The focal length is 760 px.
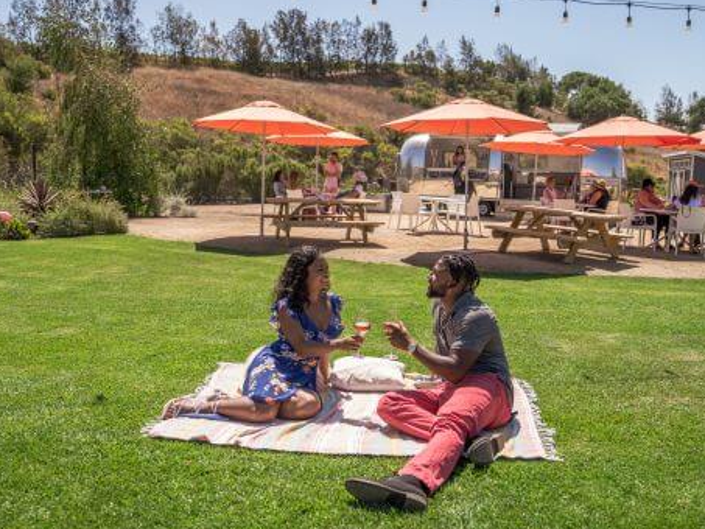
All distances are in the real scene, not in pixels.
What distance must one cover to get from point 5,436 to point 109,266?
622cm

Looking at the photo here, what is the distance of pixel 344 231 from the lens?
51.4ft

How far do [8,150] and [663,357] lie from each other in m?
22.6

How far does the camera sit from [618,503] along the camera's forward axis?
3326mm

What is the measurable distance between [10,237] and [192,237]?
3.04 meters

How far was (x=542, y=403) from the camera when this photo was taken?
4.76m

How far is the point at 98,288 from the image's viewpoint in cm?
843

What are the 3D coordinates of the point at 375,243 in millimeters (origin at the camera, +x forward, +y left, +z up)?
(13368, -412, 371)

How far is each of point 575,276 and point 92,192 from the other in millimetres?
10241

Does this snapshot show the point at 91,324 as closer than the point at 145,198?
Yes

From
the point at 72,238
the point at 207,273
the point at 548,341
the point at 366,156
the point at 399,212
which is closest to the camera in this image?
the point at 548,341

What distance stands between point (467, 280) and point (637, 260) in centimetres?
908

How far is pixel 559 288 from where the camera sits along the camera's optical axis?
368 inches

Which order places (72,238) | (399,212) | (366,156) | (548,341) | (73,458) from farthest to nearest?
1. (366,156)
2. (399,212)
3. (72,238)
4. (548,341)
5. (73,458)

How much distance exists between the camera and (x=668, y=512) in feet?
10.6

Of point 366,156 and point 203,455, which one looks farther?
point 366,156

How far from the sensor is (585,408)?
4.66 meters

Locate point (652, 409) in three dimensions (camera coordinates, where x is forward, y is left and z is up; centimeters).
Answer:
(466, -185, -90)

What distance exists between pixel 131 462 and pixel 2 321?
12.1 ft

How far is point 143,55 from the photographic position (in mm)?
57302

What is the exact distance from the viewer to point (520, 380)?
5.17 metres

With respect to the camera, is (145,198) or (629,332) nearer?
(629,332)

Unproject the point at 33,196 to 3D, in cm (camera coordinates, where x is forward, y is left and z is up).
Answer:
(1413, 594, 126)
